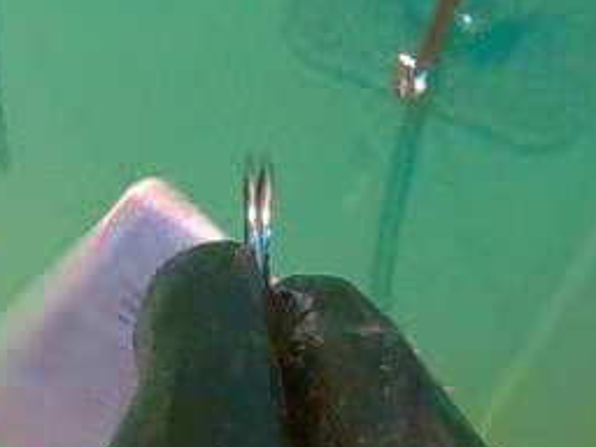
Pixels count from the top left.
Operator: Order point (164,303) and point (455,10) by distance to the camera: which is closest?
(a) point (455,10)
(b) point (164,303)
Robot: (b) point (164,303)
Operator: Guess how far point (438,96) is from the lens.
(a) 489 mm
(b) 868 mm
(c) 275 mm
(d) 155 mm
Robot: (d) 155 mm
Operator: What is the true 3D distance from point (438,96) to point (240,427)?
(a) 100 mm
(b) 177 mm
Robot: (a) 100 mm
Operator: Point (240,427) — depth?
(a) 65 mm
(b) 113 mm
Robot: (a) 65 mm
Operator: From the camera, how far is point (296,329)?
(a) 170 mm
(b) 80 mm
(c) 117 mm
(d) 55 mm
Robot: (b) 80 mm
